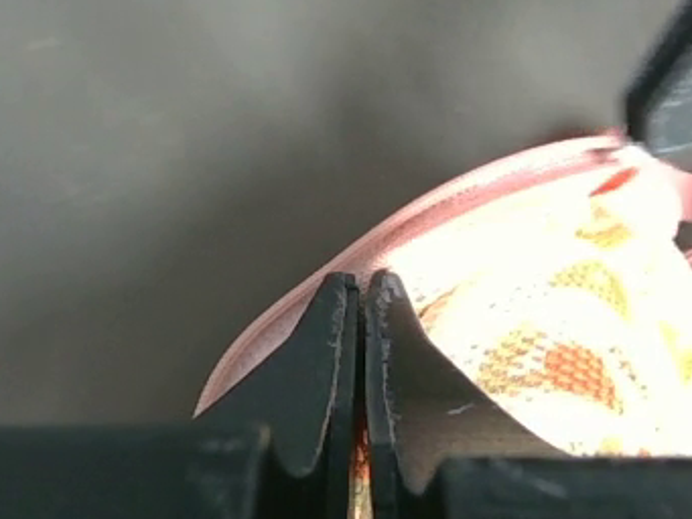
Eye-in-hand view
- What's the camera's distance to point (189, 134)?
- 17.3 cm.
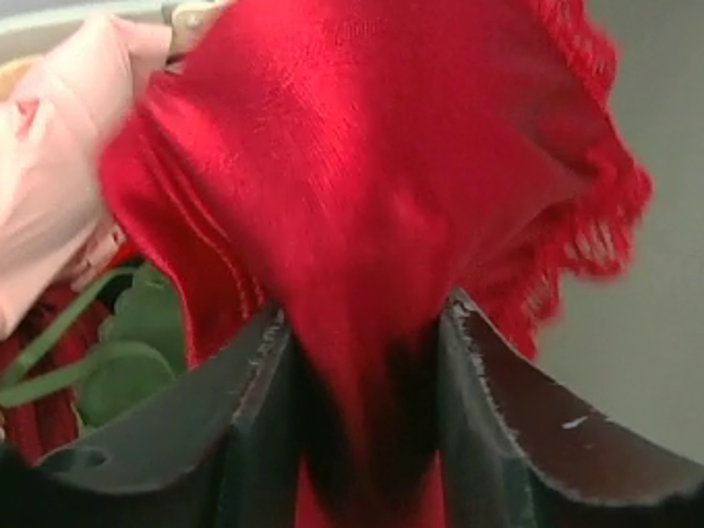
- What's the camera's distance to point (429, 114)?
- 12.6 cm.
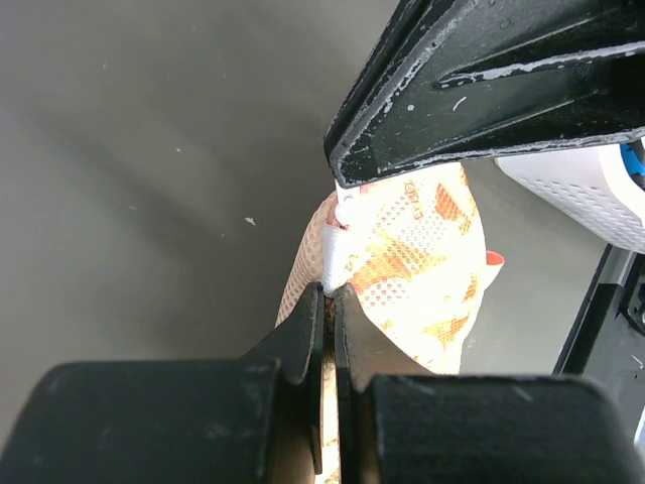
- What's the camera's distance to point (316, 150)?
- 23.9 cm.
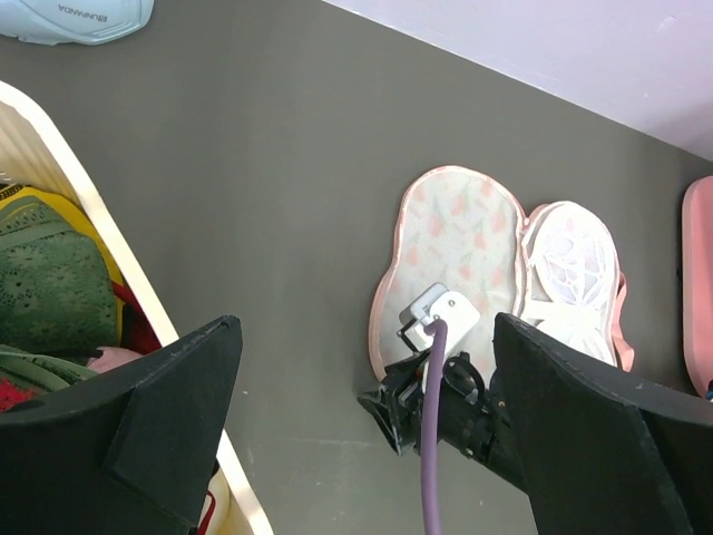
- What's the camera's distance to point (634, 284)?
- 66.7 cm.
